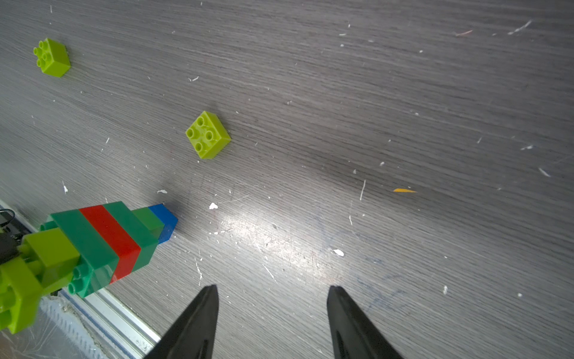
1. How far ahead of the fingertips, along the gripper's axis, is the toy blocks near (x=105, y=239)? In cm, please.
7.1 centimetres
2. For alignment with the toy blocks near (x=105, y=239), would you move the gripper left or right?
Left
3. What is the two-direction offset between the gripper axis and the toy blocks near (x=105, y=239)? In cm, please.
15.0 centimetres left, 3.2 centimetres down
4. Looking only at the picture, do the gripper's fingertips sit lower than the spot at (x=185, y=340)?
No
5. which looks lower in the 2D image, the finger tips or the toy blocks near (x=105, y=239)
The finger tips
